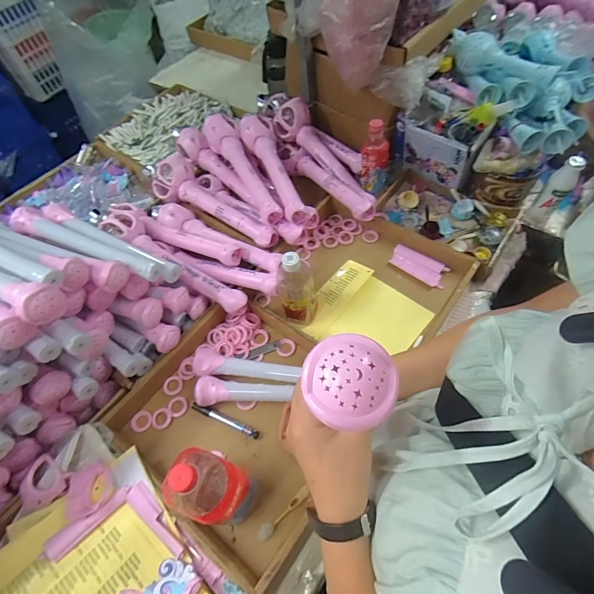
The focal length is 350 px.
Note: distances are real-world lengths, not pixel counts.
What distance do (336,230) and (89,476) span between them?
68.5cm

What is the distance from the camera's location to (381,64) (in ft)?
2.301

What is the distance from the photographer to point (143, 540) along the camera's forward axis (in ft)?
1.727

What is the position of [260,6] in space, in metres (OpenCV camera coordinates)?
(-0.129, -1.020, 1.246)

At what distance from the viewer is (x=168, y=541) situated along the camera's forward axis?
52.3cm

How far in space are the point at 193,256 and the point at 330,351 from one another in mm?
624

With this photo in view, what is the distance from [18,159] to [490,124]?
7.066 ft

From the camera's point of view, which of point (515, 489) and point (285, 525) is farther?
point (285, 525)

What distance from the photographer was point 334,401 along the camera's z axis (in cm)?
19.1

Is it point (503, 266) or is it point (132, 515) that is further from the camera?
point (503, 266)

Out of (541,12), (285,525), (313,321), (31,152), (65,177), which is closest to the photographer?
(285,525)

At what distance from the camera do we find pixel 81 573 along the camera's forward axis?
505mm

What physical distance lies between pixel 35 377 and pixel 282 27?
836 millimetres

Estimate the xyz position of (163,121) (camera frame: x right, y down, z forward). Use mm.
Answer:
(-392, -517, 1043)

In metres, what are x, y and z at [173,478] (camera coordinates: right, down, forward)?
(-0.140, 0.207, 0.404)

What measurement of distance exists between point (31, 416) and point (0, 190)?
73.88 inches

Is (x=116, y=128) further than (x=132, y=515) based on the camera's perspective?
Yes

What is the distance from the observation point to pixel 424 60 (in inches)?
28.12

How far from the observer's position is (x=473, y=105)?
0.765 m

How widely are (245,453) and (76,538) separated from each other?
0.267 meters

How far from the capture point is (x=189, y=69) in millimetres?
1224

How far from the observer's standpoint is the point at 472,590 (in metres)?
0.185

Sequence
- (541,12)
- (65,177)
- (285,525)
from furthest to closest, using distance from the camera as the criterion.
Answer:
(541,12) > (65,177) > (285,525)
